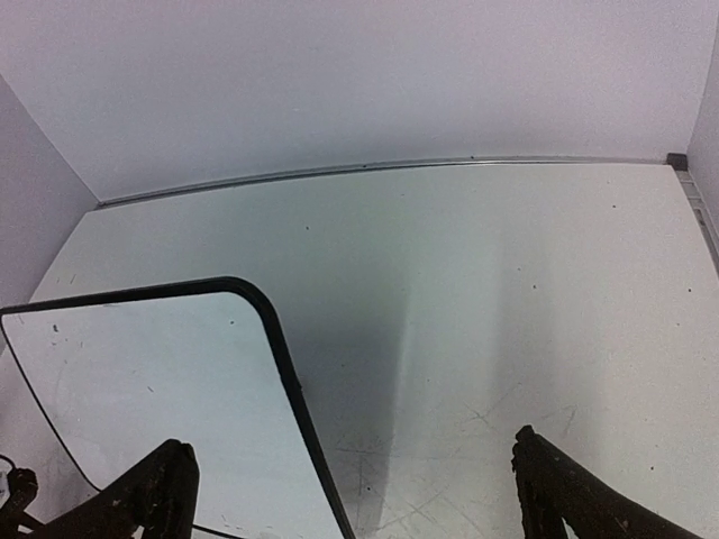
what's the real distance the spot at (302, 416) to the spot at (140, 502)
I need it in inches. approx. 4.3 in
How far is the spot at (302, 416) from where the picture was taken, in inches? approx. 6.7 in
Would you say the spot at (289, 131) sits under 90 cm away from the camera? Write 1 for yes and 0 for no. 1
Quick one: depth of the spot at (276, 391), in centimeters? approx. 16.8 cm
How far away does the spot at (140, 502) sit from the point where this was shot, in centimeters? approx. 6.6 cm
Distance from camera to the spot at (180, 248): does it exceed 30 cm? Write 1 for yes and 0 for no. 1
